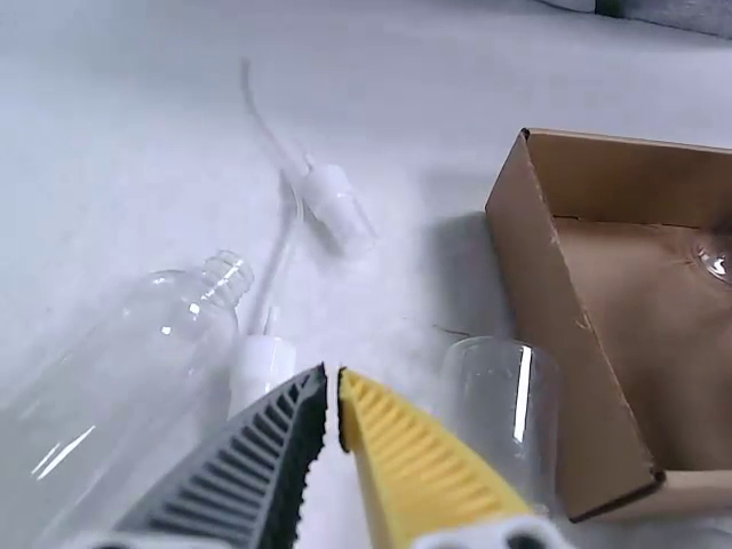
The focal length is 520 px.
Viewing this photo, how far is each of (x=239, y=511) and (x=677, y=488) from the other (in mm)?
131

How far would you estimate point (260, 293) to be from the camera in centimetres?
22.3

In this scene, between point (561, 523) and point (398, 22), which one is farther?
point (398, 22)

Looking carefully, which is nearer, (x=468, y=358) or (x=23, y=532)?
(x=23, y=532)

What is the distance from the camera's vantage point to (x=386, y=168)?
0.282 metres

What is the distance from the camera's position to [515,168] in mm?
241

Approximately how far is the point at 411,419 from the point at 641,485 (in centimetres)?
9.3

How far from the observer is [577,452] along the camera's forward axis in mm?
191

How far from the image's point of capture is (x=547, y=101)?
342mm

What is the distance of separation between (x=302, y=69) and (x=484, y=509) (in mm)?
298

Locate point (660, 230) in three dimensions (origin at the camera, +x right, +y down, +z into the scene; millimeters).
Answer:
(158, -24, 279)

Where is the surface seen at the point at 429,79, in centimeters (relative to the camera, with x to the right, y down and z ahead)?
(4.0, -12.8, 33.7)

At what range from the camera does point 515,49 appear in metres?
0.369

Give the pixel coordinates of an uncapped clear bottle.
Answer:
(126, 378)

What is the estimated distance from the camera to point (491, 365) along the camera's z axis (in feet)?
0.667

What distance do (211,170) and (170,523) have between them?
0.691ft

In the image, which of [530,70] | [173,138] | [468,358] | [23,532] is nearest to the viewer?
[23,532]

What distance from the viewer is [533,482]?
18.5 centimetres
